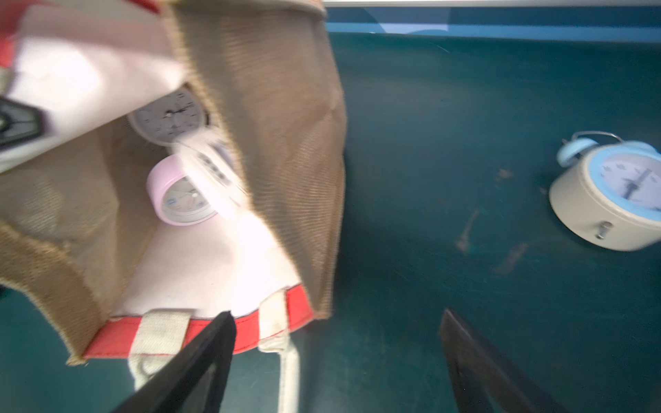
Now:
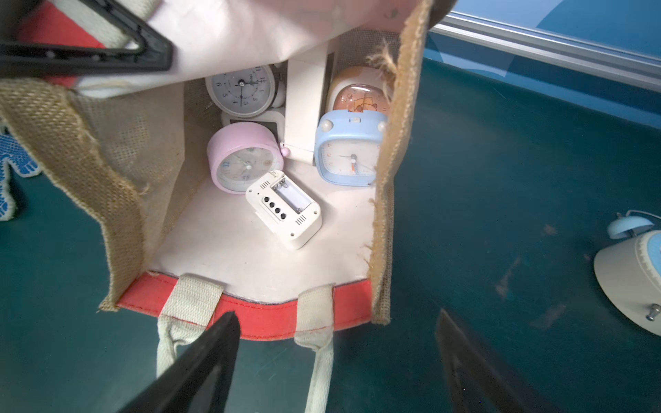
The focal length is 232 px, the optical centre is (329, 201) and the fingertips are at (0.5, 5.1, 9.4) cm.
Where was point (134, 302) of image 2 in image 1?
[100, 350]
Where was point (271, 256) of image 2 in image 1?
[236, 271]
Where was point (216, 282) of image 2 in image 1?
[183, 310]
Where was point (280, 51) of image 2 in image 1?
[166, 82]
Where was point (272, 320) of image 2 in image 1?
[241, 333]
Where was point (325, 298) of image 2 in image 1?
[280, 303]
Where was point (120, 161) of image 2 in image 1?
[40, 228]
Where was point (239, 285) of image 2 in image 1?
[208, 306]
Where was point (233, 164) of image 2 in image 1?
[179, 198]
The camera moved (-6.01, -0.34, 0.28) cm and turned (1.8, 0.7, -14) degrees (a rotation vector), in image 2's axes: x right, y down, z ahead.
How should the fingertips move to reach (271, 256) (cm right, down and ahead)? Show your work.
Match in image 1: (236, 271)
Lens distortion: small
With the camera's turn undone = (236, 271) rotated by (-1.8, -0.7, 14) degrees = (217, 254)
Disparity in x = 217 − 271 = -54 px
Pixels from centre = 217 − 329 = -112 px
Depth = (focal length × move right − pixels from centre × move ahead) / disparity = (232 × (-6.01) − (-112) × 0.28) / (-54) = (-1394.32 − (-31.36)) / (-54) = -1362.96 / (-54) = 25.2 cm
Right of the camera ≈ -6.3 cm
Down from the camera ≈ 5.5 cm
From the fingertips = (right, down, depth) − fingertips = (-6.3, 5.5, 25.2) − (0.5, 5.1, 9.4) = (-6.8, 0.4, 15.8) cm
Is that point where the fingertips would close? no
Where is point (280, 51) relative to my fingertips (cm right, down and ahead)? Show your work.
Match in image 1: (166, 82)
Lens distortion: small
With the camera's turn undone = (166, 82) rotated by (-1.8, -0.7, 14) degrees = (197, 55)
Disparity in x = 197 − 280 = -83 px
Pixels from centre = 197 − 329 = -132 px
Depth = (focal length × move right − pixels from centre × move ahead) / disparity = (232 × (-6.01) − (-132) × 0.28) / (-83) = (-1394.32 − (-36.96)) / (-83) = -1357.36 / (-83) = 16.4 cm
Right of the camera ≈ -3.5 cm
Down from the camera ≈ -10.0 cm
From the fingertips = (right, down, depth) − fingertips = (-3.5, -10.0, 16.4) − (0.5, 5.1, 9.4) = (-4.0, -15.1, 7.0) cm
Is that point where the fingertips would close? no
